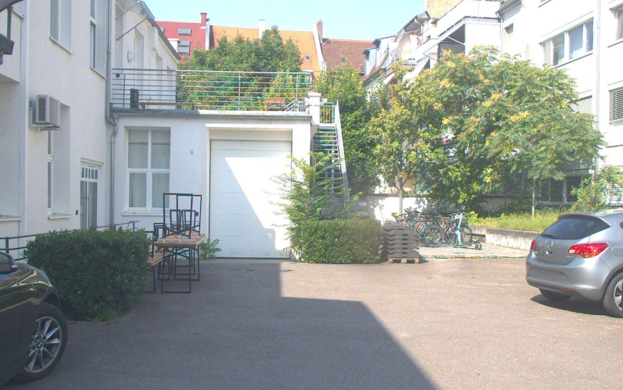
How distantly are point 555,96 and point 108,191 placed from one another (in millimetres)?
17462

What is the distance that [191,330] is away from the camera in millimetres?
6912

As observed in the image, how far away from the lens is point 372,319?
802cm

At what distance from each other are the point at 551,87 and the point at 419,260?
1191 centimetres

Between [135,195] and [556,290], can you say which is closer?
[556,290]

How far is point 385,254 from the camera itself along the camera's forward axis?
56.4 ft

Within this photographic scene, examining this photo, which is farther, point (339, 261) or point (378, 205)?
point (378, 205)

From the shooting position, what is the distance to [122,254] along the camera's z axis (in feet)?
25.0

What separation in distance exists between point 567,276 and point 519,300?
1305 mm

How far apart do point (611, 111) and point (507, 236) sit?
301 inches

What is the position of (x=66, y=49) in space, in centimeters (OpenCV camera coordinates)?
(-549, -309, 1370)

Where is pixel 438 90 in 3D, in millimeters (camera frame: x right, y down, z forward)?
(5325, -4176, 25870)

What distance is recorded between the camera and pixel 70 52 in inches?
550

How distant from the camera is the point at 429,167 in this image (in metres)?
28.0

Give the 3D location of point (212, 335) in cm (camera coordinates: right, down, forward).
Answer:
(-112, 151, 690)

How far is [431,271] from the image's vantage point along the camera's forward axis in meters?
14.5

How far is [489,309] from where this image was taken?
9.00m

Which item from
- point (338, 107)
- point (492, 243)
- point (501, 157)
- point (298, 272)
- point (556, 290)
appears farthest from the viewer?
point (338, 107)

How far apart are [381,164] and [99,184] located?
15261 millimetres

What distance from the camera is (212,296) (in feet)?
31.7

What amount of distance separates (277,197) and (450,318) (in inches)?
420

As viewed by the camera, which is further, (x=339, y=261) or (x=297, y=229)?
(x=297, y=229)

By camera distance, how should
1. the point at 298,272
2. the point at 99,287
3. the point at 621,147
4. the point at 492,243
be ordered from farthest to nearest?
1. the point at 621,147
2. the point at 492,243
3. the point at 298,272
4. the point at 99,287
